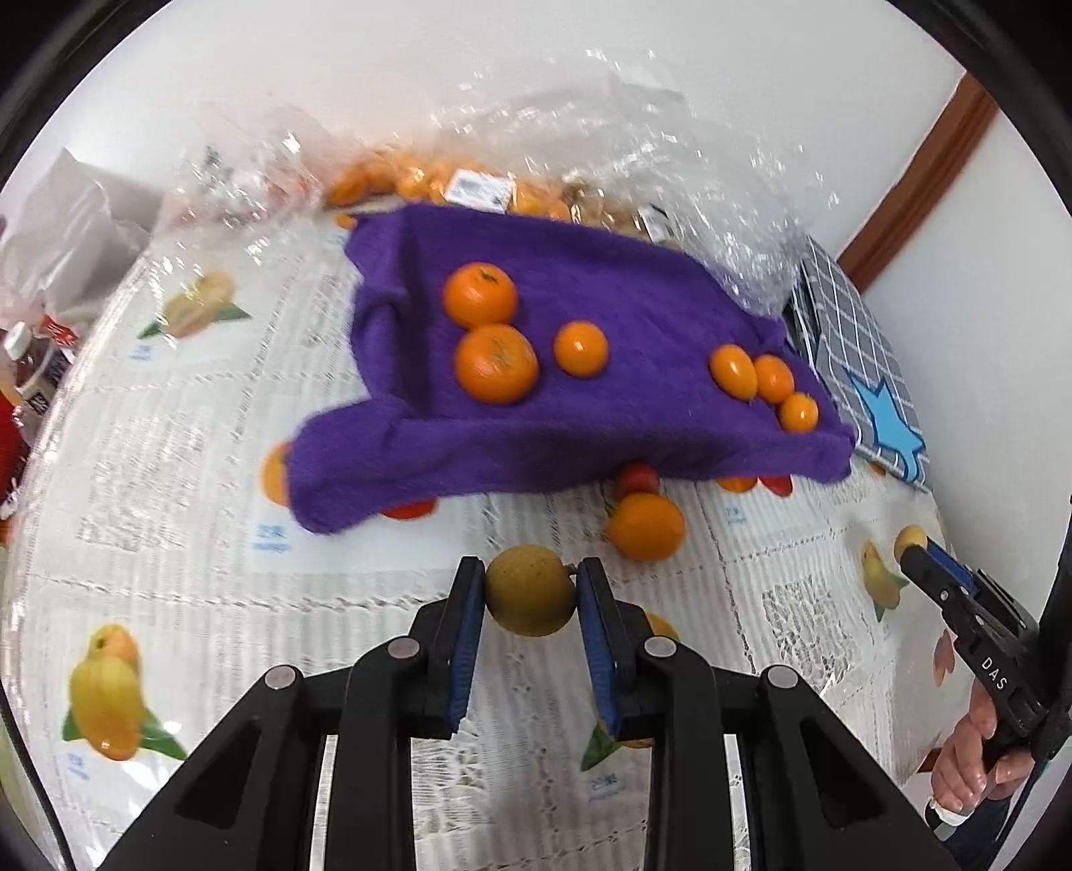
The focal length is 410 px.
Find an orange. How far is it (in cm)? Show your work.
Location: (496, 367)
Edges: (455, 364), (538, 364)
Span in the image = 538 - 455 = 83 px
Physical span ≈ 4.0 cm
Distance = focal length · physical span / span in the image = 410 · 4.0 / 83 = 19.8 cm
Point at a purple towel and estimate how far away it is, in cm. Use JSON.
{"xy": [419, 439], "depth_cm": 15.1}
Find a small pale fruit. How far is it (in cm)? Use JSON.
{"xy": [530, 593], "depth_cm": 10.9}
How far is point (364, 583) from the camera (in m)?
0.151
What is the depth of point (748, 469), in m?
0.236
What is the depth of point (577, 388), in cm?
23.3
